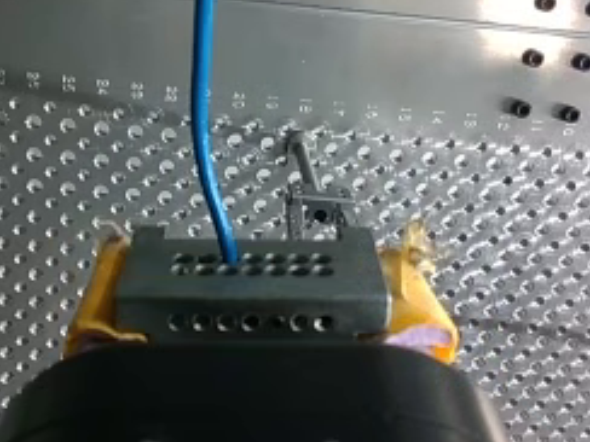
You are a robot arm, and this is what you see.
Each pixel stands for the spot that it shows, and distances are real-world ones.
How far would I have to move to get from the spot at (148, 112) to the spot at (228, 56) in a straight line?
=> 6.1 centimetres
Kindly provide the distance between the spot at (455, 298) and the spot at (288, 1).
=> Approximately 23.2 centimetres.
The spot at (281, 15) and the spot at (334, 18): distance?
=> About 3.2 centimetres, straight-line.
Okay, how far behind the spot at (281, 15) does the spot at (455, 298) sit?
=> Roughly 7.7 centimetres farther from the camera.
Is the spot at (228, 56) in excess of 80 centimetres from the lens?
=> No.
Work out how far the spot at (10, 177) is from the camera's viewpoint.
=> That's 46.5 centimetres.
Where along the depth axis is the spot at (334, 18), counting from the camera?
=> Its depth is about 44.1 centimetres.
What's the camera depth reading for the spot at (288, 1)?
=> The depth is 43.6 centimetres.
